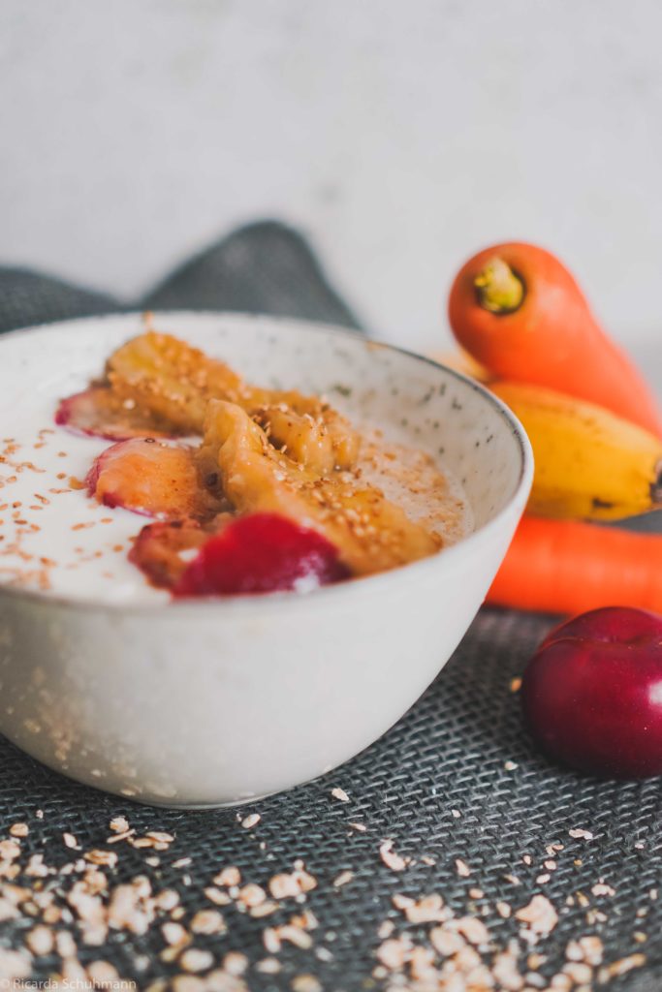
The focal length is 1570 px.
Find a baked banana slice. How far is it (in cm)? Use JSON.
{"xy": [306, 495], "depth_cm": 36.0}
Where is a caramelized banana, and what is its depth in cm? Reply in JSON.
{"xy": [206, 379], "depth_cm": 42.3}
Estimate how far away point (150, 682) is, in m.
0.317
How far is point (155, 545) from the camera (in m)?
0.335
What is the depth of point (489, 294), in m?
0.446
